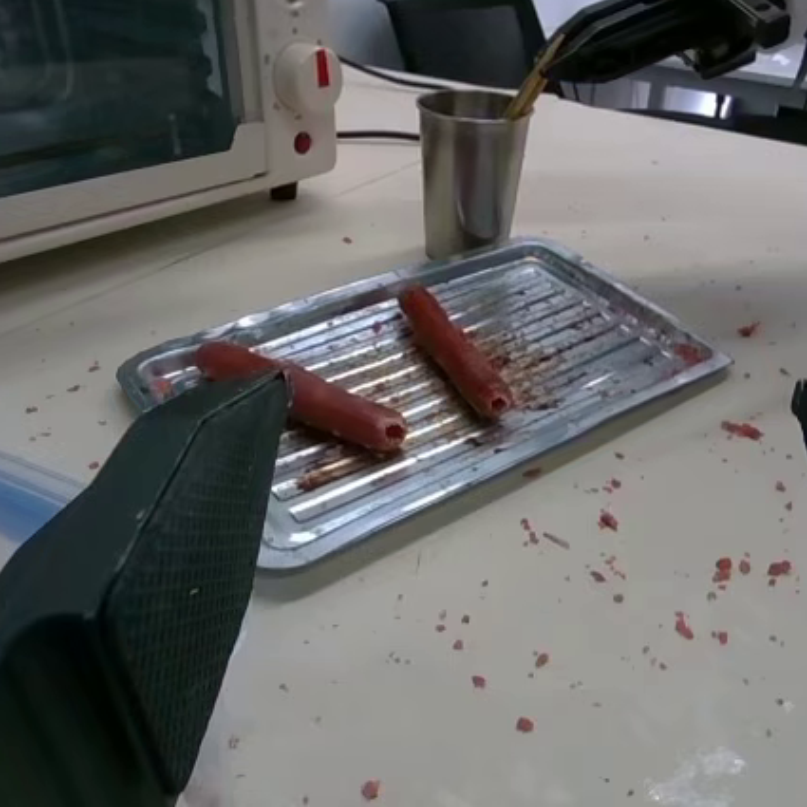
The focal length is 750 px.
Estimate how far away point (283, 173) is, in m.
0.422
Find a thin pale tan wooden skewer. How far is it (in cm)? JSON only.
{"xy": [523, 103], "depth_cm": 37.3}
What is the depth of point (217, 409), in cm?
8.0
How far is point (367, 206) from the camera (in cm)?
48.0
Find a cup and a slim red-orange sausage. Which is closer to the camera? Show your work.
Cup: at (473, 150), depth ~ 38.5 cm
Slim red-orange sausage: at (325, 407), depth ~ 26.3 cm
Compare the depths: 26.3 < 38.5
Closer to the camera: slim red-orange sausage
